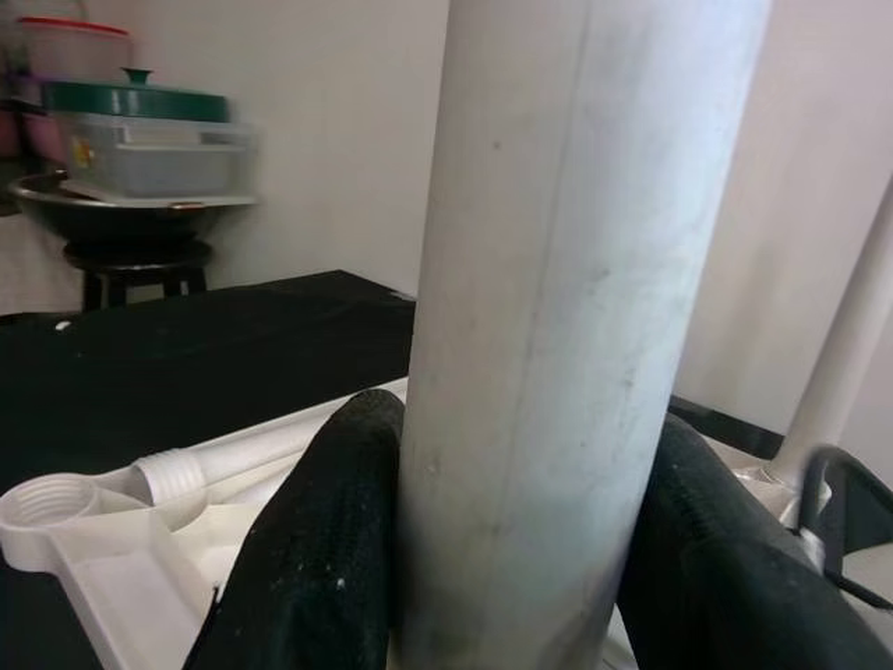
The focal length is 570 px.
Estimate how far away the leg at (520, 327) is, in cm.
6.2
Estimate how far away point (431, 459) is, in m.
0.065
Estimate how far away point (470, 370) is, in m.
0.060
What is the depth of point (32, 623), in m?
0.287
